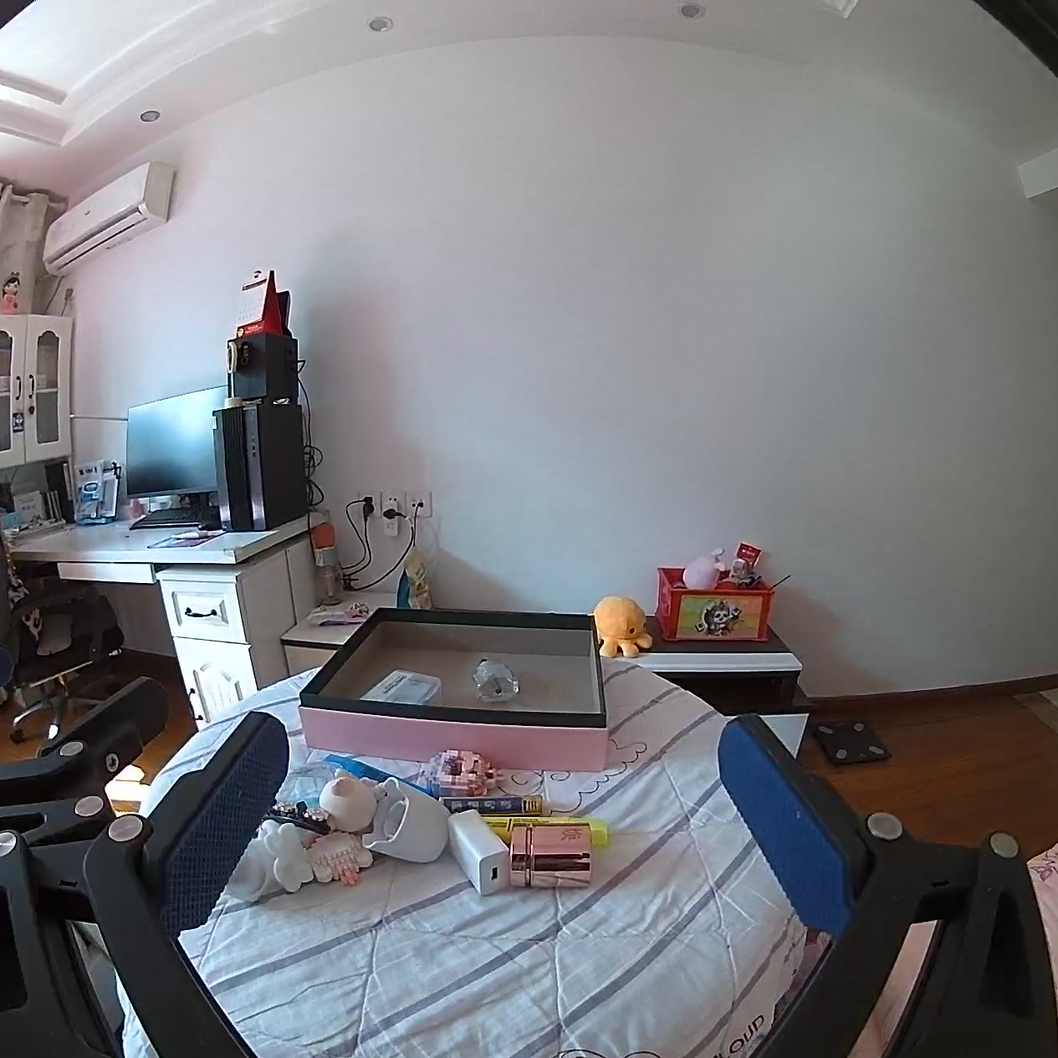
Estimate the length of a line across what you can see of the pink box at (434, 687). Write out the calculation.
True span ≈ 31.0 cm
Edges: (309, 683), (602, 693)
Span in pixels = √((602 - 309)² + (693 - 683)²) = 293 px
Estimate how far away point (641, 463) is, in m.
1.529
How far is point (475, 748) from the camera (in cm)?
43.4
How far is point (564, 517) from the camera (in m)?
1.606
